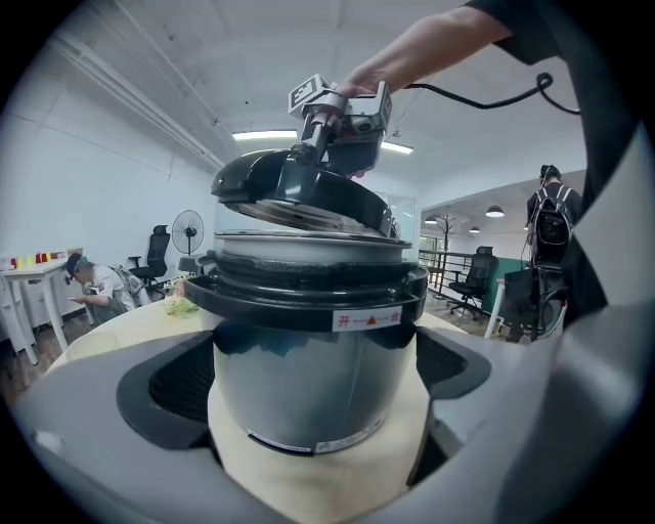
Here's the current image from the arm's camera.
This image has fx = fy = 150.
Prompt: Out of pixel (391, 173) and pixel (185, 202), which one is the farther away?
Response: Pixel (391, 173).

Prompt: How far is pixel (391, 173) away from pixel (213, 211) (feet)?
Response: Approx. 16.4 feet.

Prompt: What distance is pixel (198, 229) from the camera at (feet)?
Response: Approx. 8.2 feet.

Prompt: I'd like the distance from the camera to pixel (398, 164). In feet, please.
Response: Approx. 12.3 feet.

